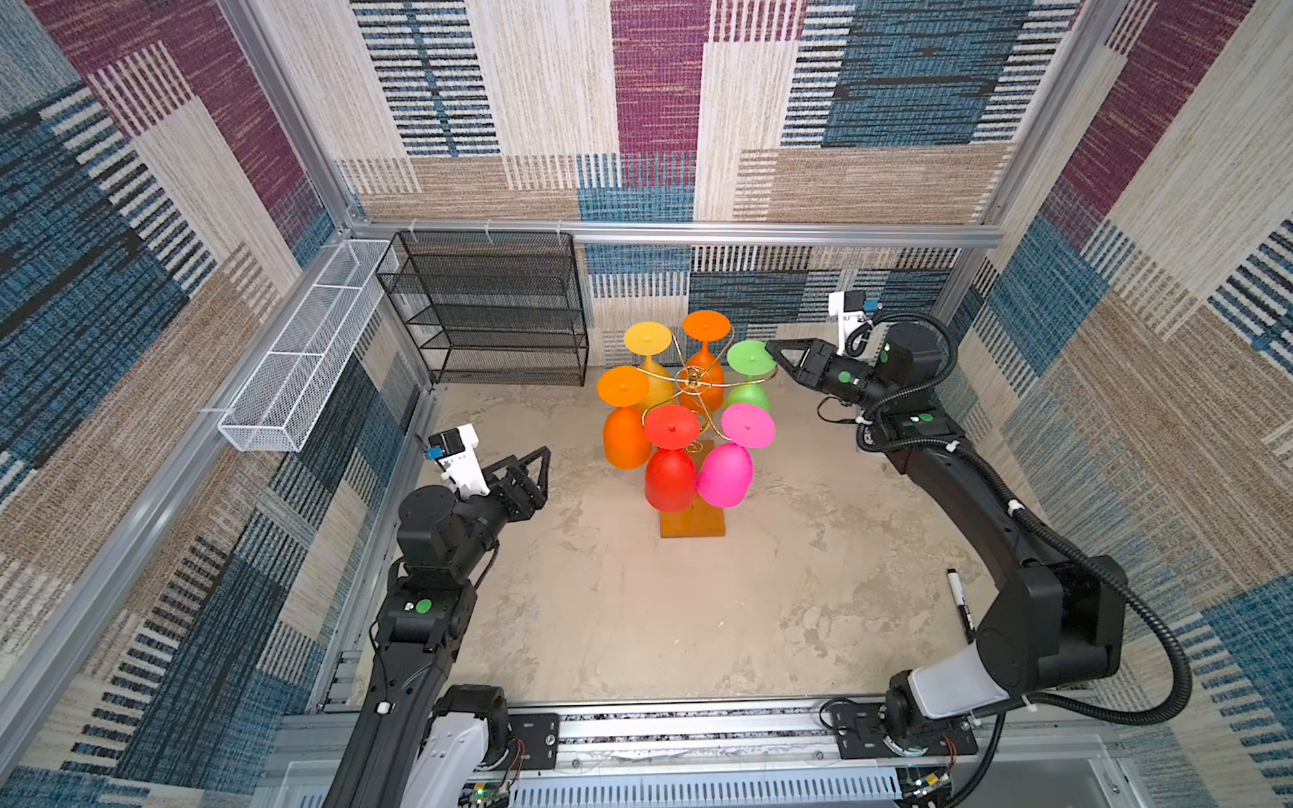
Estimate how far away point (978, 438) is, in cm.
105.1
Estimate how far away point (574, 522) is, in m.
0.987
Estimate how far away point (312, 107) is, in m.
0.807
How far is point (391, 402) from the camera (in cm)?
111.7
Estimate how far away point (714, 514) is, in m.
0.965
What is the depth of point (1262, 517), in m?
0.560
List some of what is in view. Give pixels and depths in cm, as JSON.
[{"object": "red plastic wine glass", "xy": [671, 479], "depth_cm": 75.8}, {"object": "pink plastic wine glass", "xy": [724, 482], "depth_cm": 78.4}, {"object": "black mesh shelf unit", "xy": [478, 308], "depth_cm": 112.6}, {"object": "gold wire glass rack", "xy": [694, 521], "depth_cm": 96.1}, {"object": "yellow plastic wine glass", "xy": [648, 339], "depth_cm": 80.6}, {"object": "aluminium base rail", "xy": [753, 757], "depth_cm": 74.1}]
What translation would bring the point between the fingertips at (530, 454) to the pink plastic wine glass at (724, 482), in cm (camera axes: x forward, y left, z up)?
5.8, -28.5, -4.7
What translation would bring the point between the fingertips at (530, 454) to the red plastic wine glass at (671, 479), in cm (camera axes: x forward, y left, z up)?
3.2, -20.1, -3.9
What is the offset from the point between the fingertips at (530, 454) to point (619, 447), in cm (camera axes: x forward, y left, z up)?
7.8, -12.2, 0.5
